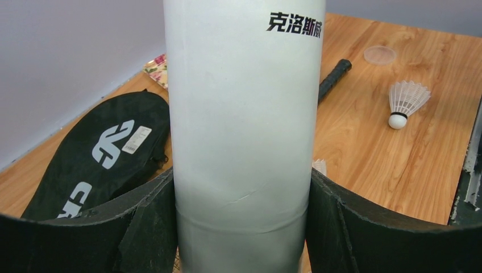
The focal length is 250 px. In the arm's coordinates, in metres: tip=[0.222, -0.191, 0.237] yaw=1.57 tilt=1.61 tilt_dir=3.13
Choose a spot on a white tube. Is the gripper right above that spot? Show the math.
White tube: at (244, 114)
Going straight down, the gripper lands at: (243, 167)
Error right in the image ≈ 0.012 m
Error up in the image ≈ -0.024 m (measured parallel to the ground, though from here the point appears above the landing spot)
Image right, in the arm's axes = (cos(yaw), sin(yaw)) = (cos(1.57), sin(1.57)) = (0.001, 1.000)
Image up, in the arm's axes = (-sin(yaw), cos(yaw)) = (-1.000, 0.001)
Move = error right × image right + error up × image up = 0.012 × (0.001, 1.000) + (-0.024) × (-1.000, 0.001) = (0.024, 0.012) m
New position = tip + move = (0.222, -0.191) + (0.024, 0.012) = (0.246, -0.179) m
Length of the move = √(0.024² + 0.012²) = 0.027 m
Lined up (within 0.02 m)? 0.027 ≥ 0.02, so no
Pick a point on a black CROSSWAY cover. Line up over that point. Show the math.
Black CROSSWAY cover: at (102, 159)
Going straight down, the gripper lands at: (243, 167)
Error right in the image ≈ -0.308 m
Error up in the image ≈ 0.190 m
Image right, in the arm's axes = (cos(yaw), sin(yaw)) = (cos(1.57), sin(1.57)) = (0.001, 1.000)
Image up, in the arm's axes = (-sin(yaw), cos(yaw)) = (-1.000, 0.001)
Move = error right × image right + error up × image up = -0.308 × (0.001, 1.000) + 0.190 × (-1.000, 0.001) = (-0.190, -0.308) m
New position = tip + move = (0.222, -0.191) + (-0.190, -0.308) = (0.032, -0.499) m
Length of the move = √((-0.190)² + (-0.308)²) = 0.362 m
Already lined up (within 0.02 m)? 0.362 ≥ 0.02, so no
